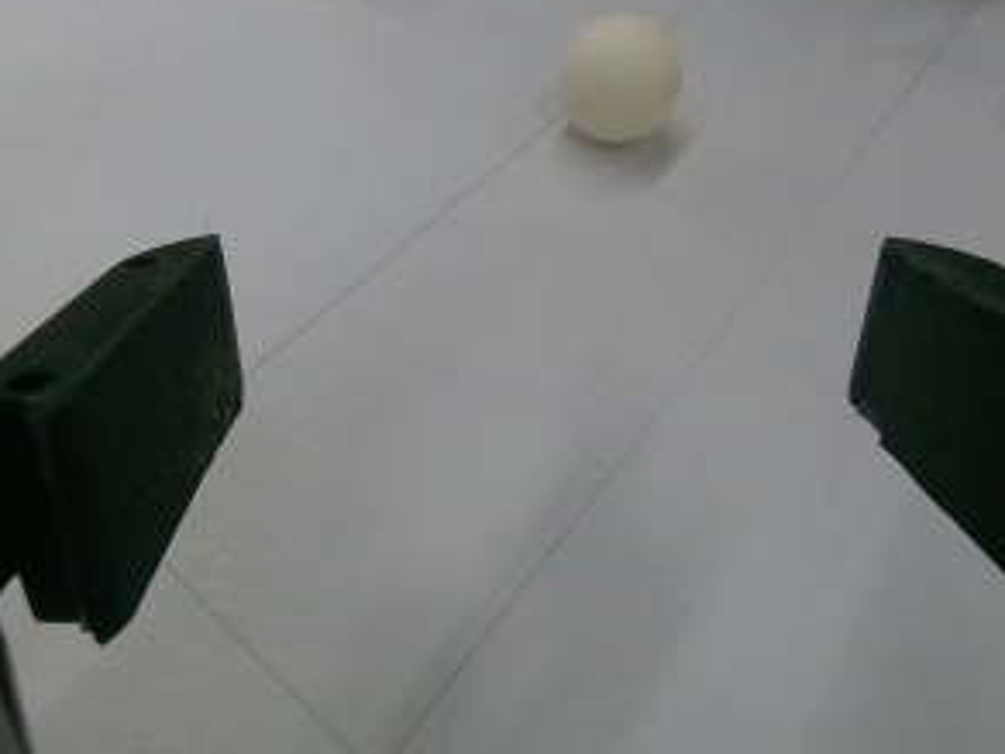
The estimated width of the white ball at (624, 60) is 3.7 cm.
